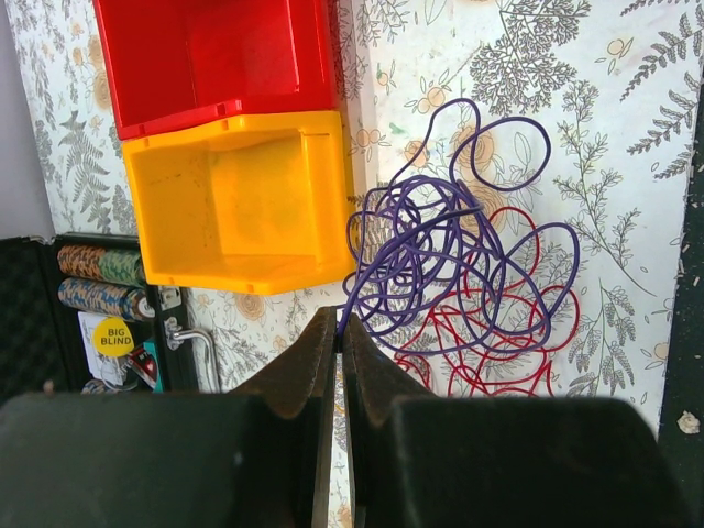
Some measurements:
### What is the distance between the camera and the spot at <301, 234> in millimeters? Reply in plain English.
Roughly 368 mm from the viewpoint.

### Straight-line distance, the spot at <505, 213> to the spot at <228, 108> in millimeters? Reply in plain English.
About 192 mm.

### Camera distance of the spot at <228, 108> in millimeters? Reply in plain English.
276 mm from the camera.

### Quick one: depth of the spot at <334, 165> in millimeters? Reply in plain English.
301 mm or so.

